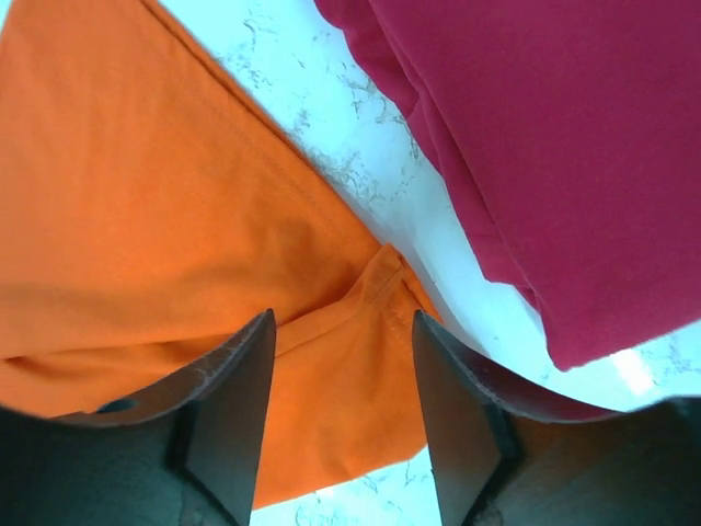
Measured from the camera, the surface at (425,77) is 0.156 m away.
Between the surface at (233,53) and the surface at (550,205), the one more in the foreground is the surface at (550,205).
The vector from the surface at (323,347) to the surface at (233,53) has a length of 0.151 m.
